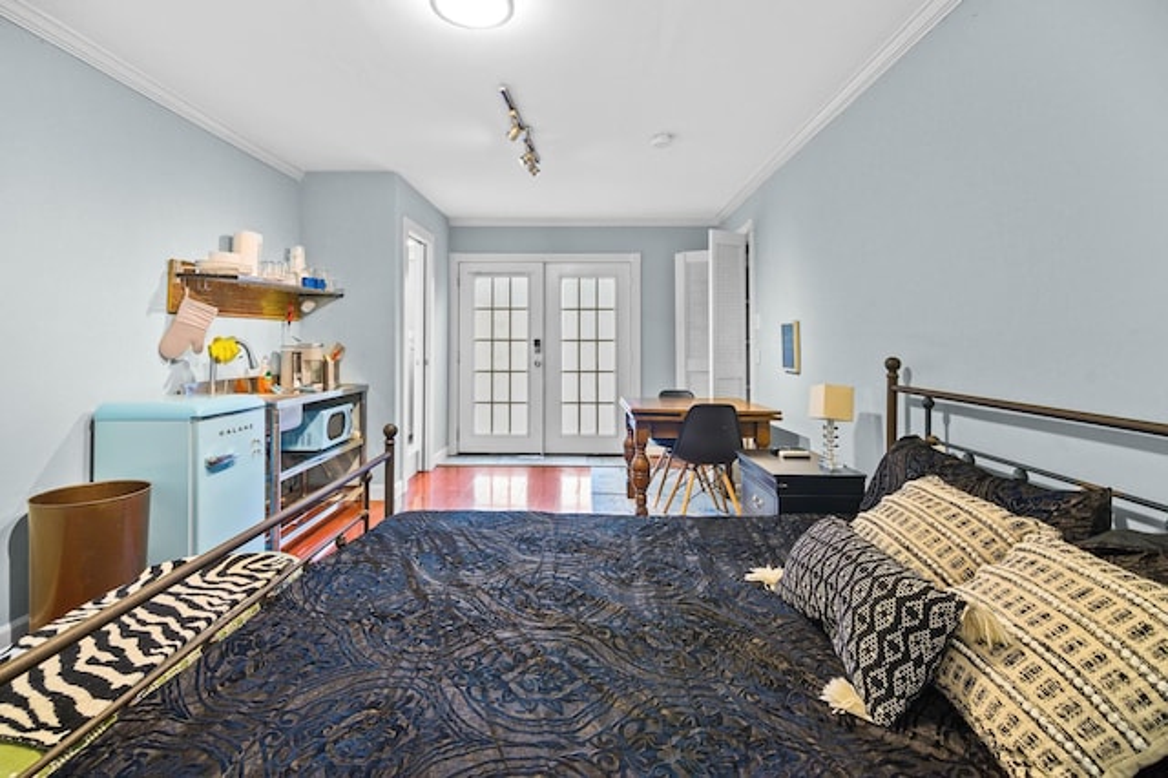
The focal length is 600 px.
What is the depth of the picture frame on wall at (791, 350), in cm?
398.4
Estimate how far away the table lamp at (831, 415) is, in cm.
271.3
